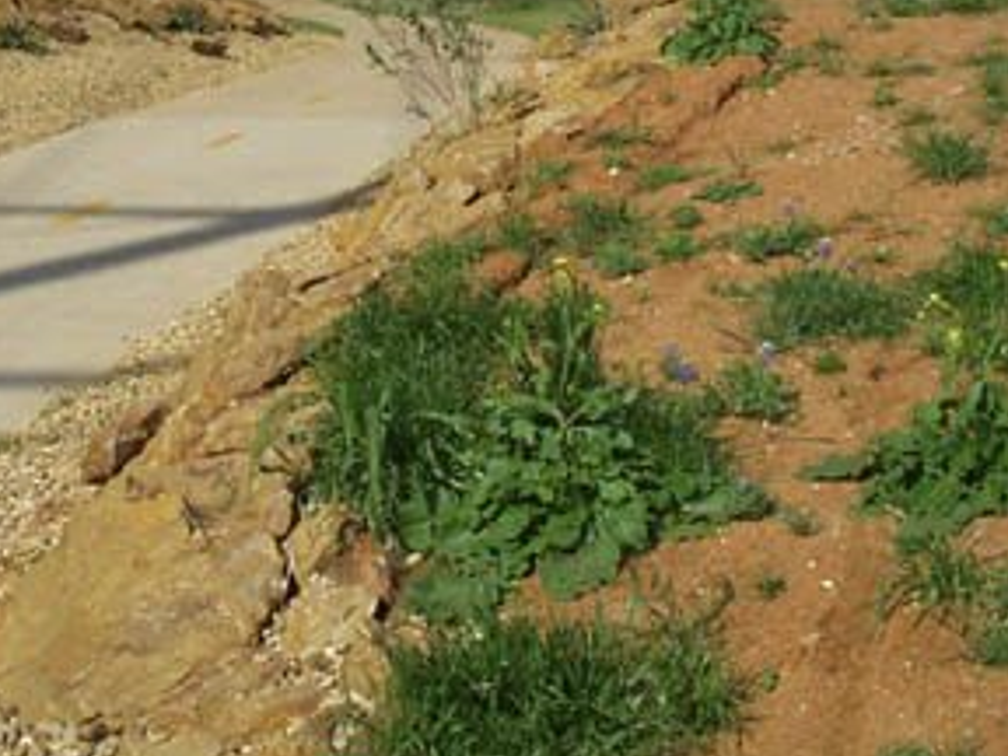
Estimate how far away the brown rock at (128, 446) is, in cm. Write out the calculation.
Edge pixels: (81, 480), (167, 403)
Real size ≈ 39.3 cm
Size in the image = √((167 - 81)² + (480 - 403)²) = 115 px
Focal length ≈ 1600 px
Depth = focal length · real size / size in the image = 1600 · 39.3 / 115 = 546.8 cm
